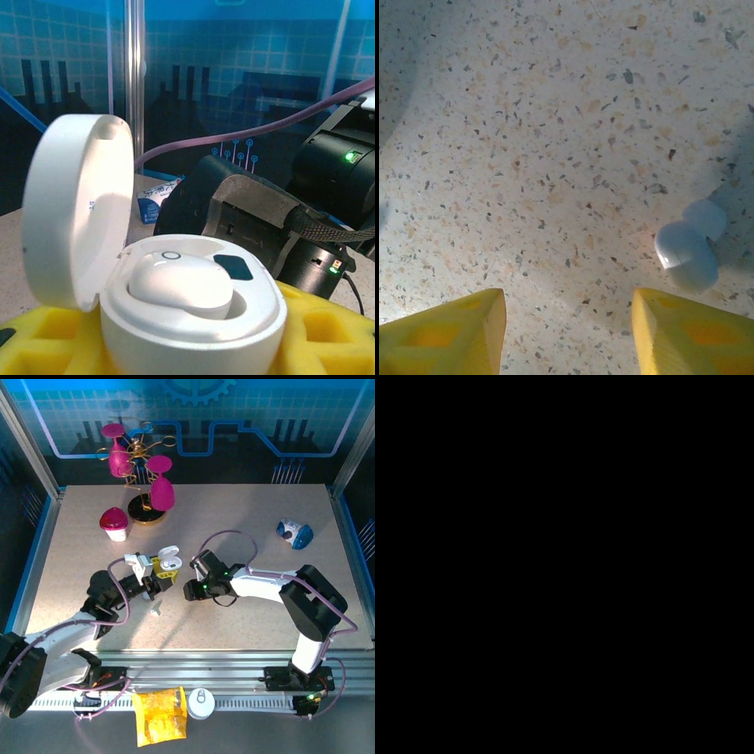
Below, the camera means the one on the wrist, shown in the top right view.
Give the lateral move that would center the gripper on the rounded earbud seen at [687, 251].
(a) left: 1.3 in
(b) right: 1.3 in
b
